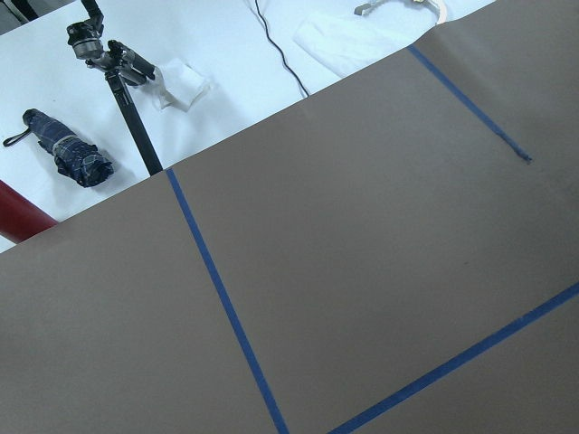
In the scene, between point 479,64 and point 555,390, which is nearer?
point 555,390

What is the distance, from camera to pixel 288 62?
0.794 meters

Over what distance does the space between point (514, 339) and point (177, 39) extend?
801mm

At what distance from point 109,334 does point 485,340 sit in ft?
1.362

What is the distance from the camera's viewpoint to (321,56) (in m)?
0.792

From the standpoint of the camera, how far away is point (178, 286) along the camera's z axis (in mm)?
506

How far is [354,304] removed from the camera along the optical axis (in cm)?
46.6

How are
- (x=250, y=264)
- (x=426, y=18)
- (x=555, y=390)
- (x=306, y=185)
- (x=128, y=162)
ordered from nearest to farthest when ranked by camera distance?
(x=555, y=390) < (x=250, y=264) < (x=306, y=185) < (x=128, y=162) < (x=426, y=18)

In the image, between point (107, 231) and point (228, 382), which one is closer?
point (228, 382)

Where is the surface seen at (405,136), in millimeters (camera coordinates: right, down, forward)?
(153, -109, 557)

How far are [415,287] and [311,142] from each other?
238mm

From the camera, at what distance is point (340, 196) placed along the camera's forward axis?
530 mm

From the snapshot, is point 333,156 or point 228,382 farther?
point 333,156

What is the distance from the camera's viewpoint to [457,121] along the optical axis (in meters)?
0.556

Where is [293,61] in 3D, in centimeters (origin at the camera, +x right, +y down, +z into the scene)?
(0.7, -29.9, 79.4)

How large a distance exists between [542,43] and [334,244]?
1.395 feet

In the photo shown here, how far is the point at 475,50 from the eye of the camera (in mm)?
608

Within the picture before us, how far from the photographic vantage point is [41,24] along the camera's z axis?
0.938 meters

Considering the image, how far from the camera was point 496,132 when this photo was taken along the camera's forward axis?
1.773 ft

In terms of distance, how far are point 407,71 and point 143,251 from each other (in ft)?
1.455

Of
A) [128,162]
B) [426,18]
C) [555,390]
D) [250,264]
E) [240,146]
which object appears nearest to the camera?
[555,390]

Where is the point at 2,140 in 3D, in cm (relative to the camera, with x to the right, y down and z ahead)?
(-54.3, -14.9, 79.1)

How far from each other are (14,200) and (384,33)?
2.257 feet
